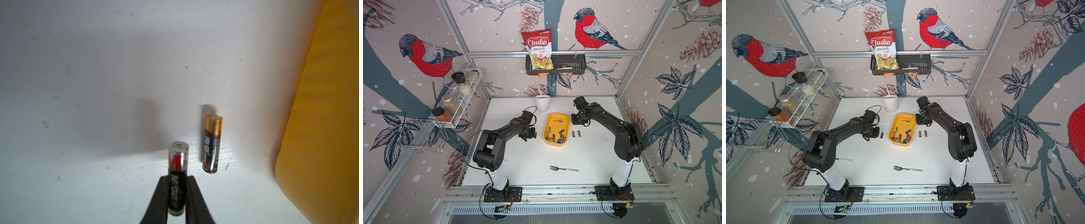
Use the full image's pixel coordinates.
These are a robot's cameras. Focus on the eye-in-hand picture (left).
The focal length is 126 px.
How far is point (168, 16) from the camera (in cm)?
9.6
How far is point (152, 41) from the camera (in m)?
0.099
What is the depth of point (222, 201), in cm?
13.4
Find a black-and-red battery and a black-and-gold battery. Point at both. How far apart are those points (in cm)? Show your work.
Black-and-red battery: at (178, 165), depth ~ 7.8 cm
Black-and-gold battery: at (212, 143), depth ~ 10.6 cm
Difference in the image plane ~ 3.0 cm
Depth difference = 10.6 - 7.8 = 2.8 cm
Total distance = sqrt(difference in the image plane**2 + depth difference**2) = sqrt(3.0**2 + 2.8**2) = 4.1 cm
